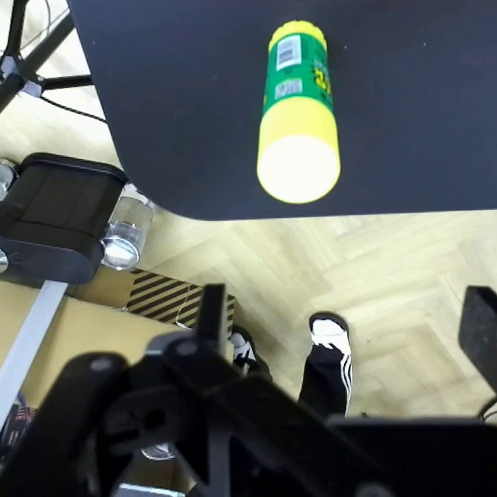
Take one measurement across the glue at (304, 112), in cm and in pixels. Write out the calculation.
Physical size ≈ 2.9 cm
Endpoints: (262, 112), (333, 112)
Size in pixels = 333 - 262 = 71 px
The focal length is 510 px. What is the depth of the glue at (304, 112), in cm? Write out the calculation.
Distance from the camera = focal length × physical size / size in pixels = 510 × 2.9 / 71 = 20.8 cm
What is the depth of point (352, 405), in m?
1.921
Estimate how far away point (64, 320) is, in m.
1.173
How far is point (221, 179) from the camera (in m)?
0.332
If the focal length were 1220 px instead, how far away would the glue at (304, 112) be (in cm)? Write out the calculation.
Distance from the camera = focal length × physical size / size in pixels = 1220 × 2.9 / 71 = 49.8 cm
